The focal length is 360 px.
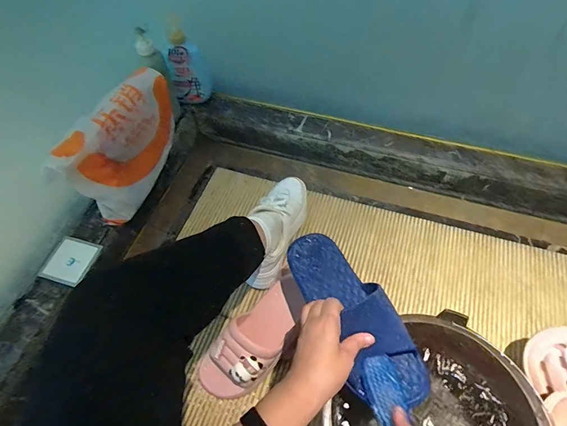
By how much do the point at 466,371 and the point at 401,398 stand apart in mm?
157

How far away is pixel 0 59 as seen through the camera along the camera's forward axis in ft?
1.289

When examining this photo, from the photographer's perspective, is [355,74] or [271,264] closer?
[271,264]

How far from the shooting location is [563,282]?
0.736 m

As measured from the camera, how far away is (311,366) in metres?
0.402

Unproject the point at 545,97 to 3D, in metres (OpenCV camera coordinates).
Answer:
(0.528, -0.232, 0.734)

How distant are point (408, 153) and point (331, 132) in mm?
183

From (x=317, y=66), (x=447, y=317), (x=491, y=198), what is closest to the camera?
(x=447, y=317)

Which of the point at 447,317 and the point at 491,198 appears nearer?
the point at 447,317

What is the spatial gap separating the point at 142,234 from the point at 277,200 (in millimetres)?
339

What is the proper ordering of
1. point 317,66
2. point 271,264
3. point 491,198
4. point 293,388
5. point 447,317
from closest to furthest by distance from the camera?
1. point 293,388
2. point 447,317
3. point 271,264
4. point 491,198
5. point 317,66

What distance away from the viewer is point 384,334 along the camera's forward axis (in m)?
0.476

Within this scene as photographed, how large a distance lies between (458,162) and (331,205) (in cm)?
29.3

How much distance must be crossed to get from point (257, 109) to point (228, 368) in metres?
0.610

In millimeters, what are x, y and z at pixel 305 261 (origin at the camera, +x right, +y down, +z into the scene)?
(35, 78, 584)

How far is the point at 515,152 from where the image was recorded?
2.682 ft

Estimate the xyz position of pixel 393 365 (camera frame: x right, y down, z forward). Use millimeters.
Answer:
(144, 199, 477)

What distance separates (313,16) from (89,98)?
20.82 inches

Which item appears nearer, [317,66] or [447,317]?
[447,317]

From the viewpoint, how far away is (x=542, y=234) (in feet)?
2.726

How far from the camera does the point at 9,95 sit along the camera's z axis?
1.544ft

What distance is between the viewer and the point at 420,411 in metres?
0.516

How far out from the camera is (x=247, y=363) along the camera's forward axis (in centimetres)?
58.7
